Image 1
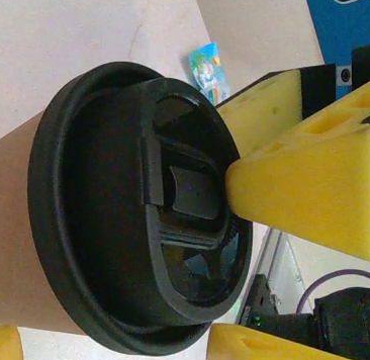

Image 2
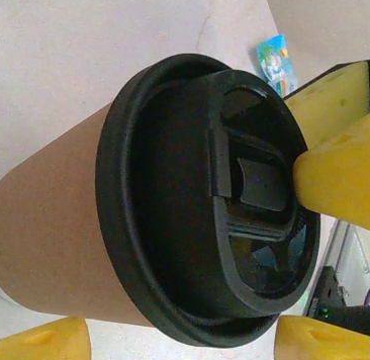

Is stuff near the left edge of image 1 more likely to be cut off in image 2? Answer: no
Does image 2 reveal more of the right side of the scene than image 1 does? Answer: no
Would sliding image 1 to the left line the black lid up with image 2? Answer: no
